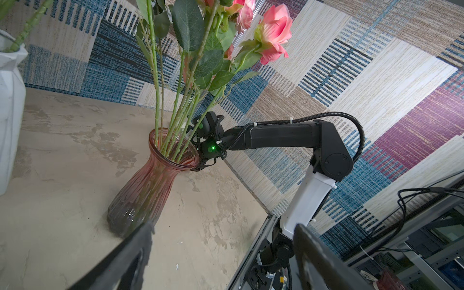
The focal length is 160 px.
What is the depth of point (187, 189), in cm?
55.3
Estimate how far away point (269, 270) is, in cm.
47.7
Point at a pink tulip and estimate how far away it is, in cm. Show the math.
Location: (273, 33)
Edges: (254, 33), (291, 35)
Apparent size = √((291 − 254)² + (35 − 33)²) = 37 px
Real size ≈ 6.5 cm
Distance = focal length × real size / apparent size = 160 × 6.5 / 37 = 28.1 cm
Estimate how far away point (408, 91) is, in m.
0.56
